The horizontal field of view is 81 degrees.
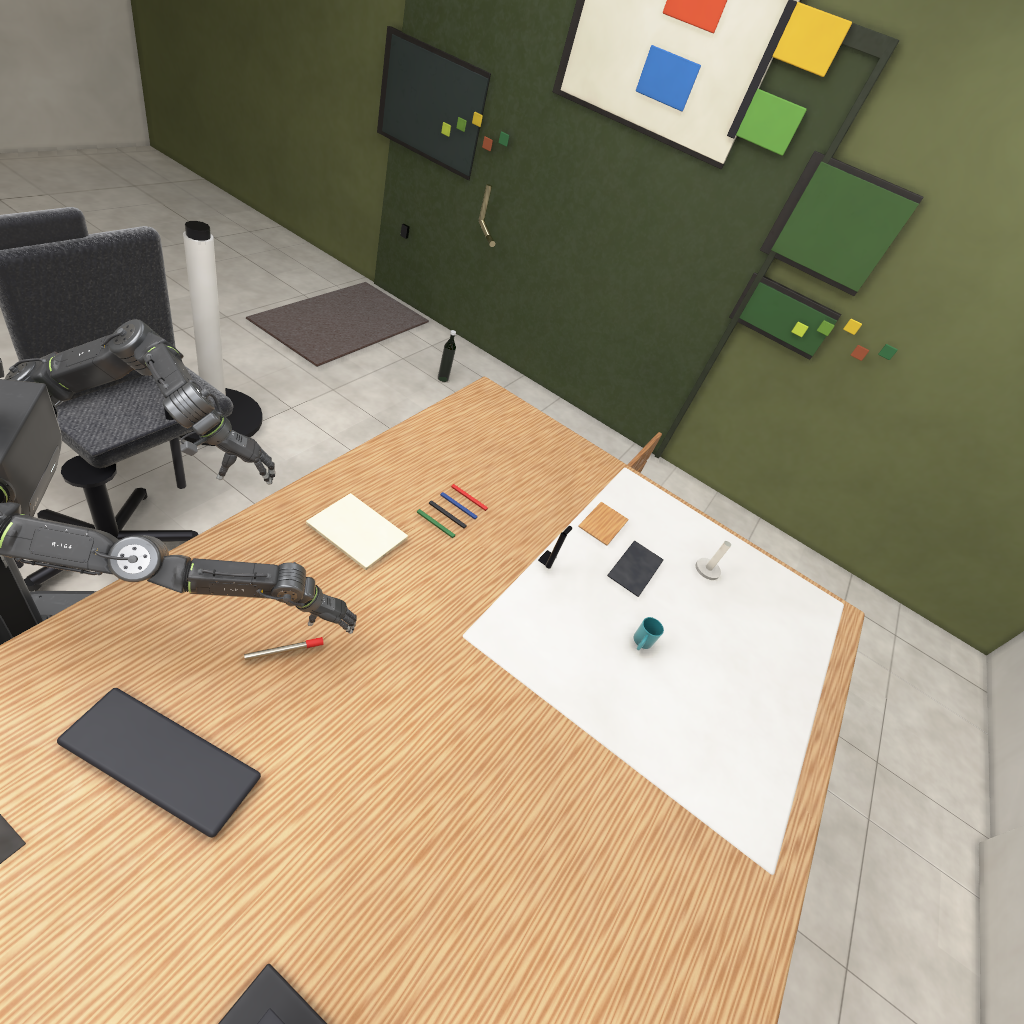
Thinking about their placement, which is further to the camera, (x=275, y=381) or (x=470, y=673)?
(x=275, y=381)

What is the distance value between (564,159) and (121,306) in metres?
2.370

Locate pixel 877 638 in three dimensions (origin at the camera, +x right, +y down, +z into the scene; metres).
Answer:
(1.958, 0.678, 3.181)

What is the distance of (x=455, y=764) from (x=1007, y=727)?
2.903 metres

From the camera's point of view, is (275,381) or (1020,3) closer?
(1020,3)

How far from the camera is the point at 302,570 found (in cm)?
131.0

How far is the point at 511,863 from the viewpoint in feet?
4.128

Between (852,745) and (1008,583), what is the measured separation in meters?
1.332

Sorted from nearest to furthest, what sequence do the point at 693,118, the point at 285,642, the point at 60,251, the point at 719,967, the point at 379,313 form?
the point at 719,967 < the point at 285,642 < the point at 60,251 < the point at 693,118 < the point at 379,313

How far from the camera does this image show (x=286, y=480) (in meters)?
2.842

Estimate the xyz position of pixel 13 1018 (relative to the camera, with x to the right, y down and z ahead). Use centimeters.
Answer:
(-77.2, 78.4, 91.9)

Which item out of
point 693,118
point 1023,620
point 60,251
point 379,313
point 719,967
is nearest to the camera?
point 719,967

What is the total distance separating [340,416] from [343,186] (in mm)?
2001

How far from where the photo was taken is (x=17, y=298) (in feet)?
5.855

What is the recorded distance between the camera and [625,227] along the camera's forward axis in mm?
3253

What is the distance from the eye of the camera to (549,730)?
1.494m

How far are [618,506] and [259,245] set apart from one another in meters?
3.704

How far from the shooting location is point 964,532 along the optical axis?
3.082 metres

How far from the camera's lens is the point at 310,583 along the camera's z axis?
1328 mm

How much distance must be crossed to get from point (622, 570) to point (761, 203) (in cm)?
208.3

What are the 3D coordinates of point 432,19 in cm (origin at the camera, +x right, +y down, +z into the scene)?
(-43.9, -272.0, 328.0)

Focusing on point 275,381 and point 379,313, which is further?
point 379,313

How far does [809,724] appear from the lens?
1.718 m
